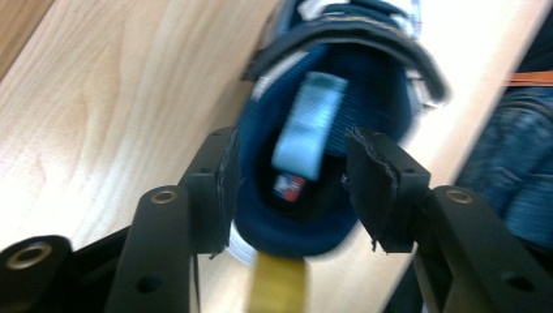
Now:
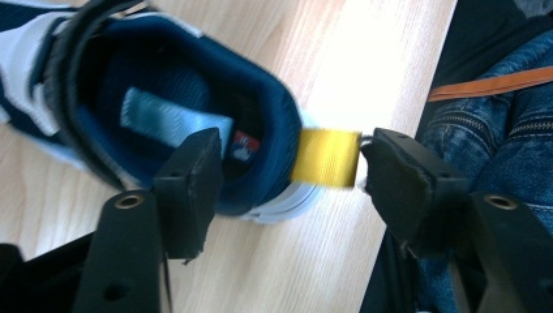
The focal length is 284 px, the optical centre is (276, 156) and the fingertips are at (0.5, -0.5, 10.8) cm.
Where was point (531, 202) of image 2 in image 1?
out of view
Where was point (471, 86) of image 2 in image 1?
[545, 76]
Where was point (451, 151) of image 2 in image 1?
[515, 135]
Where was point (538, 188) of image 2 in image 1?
out of view
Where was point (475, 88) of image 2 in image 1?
[548, 78]
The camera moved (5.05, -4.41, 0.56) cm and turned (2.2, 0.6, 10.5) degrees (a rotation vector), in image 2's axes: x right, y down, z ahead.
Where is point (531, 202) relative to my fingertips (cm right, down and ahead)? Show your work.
In image 1: out of view, so can't triangulate
Depth ≈ 19.6 cm
Right of the camera ≈ 17.8 cm
Down from the camera ≈ 3.2 cm
From the fingertips = (right, down, depth) − fingertips = (17.8, 3.2, 19.6) − (0.5, -0.5, 10.8) = (17.3, 3.7, 8.8) cm
Between the fingers? no
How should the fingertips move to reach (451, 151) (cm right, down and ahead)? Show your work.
In image 1: (515, 135)
Lens distortion: small
Without the rotation = (515, 135) rotated by (-2.2, -0.6, -10.5) degrees = (502, 104)
Disparity in x = 502 − 451 = 51 px
Pixels from centre = 502 − 276 = 226 px
Depth = (focal length × move right − pixels from centre × move ahead) ÷ disparity = (284 × 5.05 − 226 × 0.56) ÷ 51 = (1434.2 − 126.56) ÷ 51 = 1307.64 ÷ 51 = 25.6 cm
Right of the camera ≈ 16.0 cm
Down from the camera ≈ -0.4 cm
From the fingertips = (right, down, depth) − fingertips = (16.0, -0.4, 25.6) − (0.5, -0.5, 10.8) = (15.5, 0.1, 14.8) cm
Between the fingers? no
